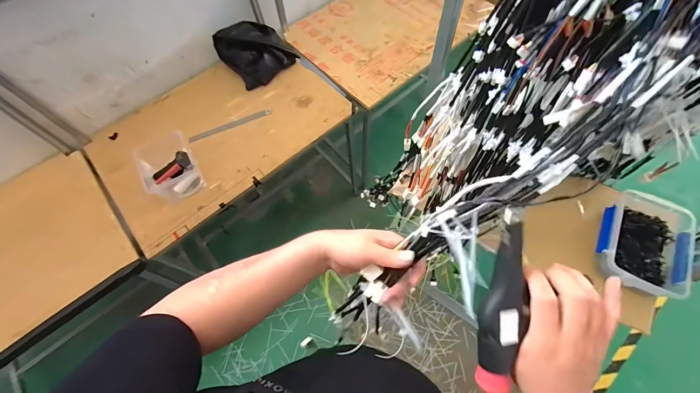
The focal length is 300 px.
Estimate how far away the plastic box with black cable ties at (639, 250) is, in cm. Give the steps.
Edges: (645, 192), (645, 292)
Actual span ≈ 26.5 cm
Span in the image = 292 − 192 = 100 px
Distance from the camera = focal length × actual span ÷ span in the image = 300 × 26.5 ÷ 100 = 79.5 cm
